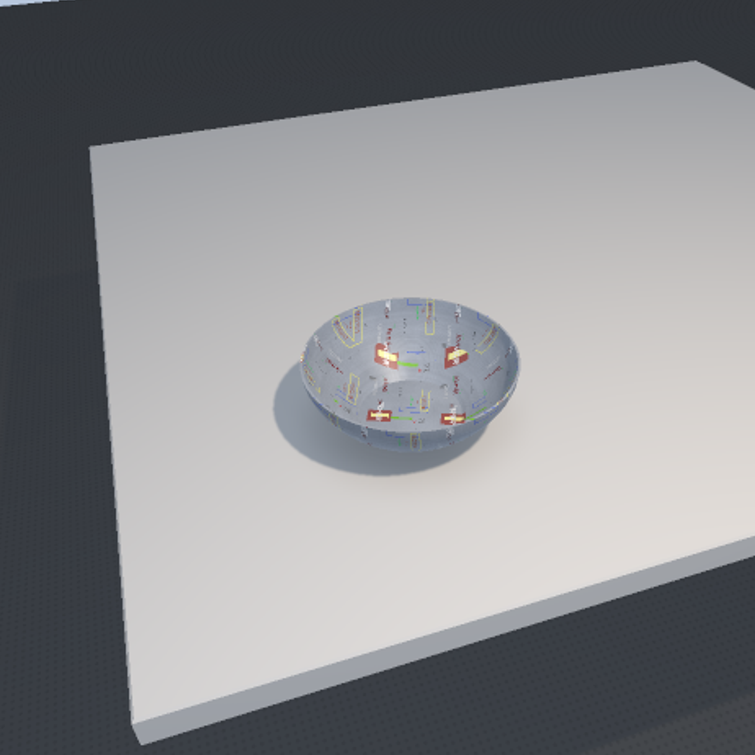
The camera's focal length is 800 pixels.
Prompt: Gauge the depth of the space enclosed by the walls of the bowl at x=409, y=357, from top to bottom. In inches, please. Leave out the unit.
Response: 2.3

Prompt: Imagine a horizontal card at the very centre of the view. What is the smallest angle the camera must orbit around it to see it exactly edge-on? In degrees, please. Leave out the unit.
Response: 39

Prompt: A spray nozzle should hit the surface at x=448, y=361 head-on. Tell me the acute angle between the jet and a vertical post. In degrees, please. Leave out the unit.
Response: 43

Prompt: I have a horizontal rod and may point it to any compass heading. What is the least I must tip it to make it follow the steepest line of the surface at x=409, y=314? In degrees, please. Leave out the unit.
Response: 68

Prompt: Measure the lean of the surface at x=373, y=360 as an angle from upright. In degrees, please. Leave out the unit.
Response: 46

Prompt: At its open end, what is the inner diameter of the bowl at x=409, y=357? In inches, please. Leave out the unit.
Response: 6.9

